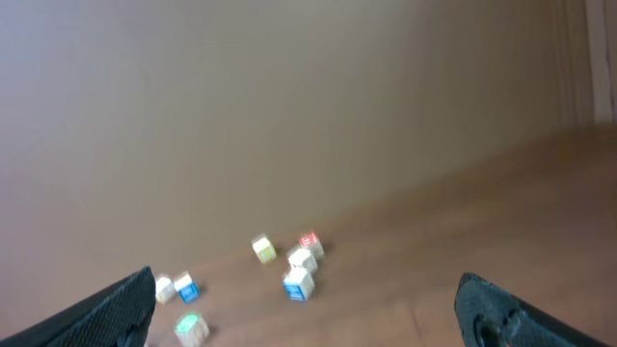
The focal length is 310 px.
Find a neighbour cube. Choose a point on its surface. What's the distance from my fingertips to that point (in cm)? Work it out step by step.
Where the fingertips would meet: at (304, 287), depth ≈ 9.5 cm
Neighbour cube: at (299, 284), depth ≈ 43.7 cm
Ahead = object depth − fingertip depth = 43.7 − 9.5 = 34.2 cm
Right of the fingertips ≈ -0.8 cm
Down from the fingertips ≈ 12.1 cm
Total distance = √(ahead² + right² + down²) = √(34.2² + (-0.8)² + 12.1²) = 36.3 cm
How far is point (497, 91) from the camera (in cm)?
59.8
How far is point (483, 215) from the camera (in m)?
0.46
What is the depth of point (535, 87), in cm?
59.8
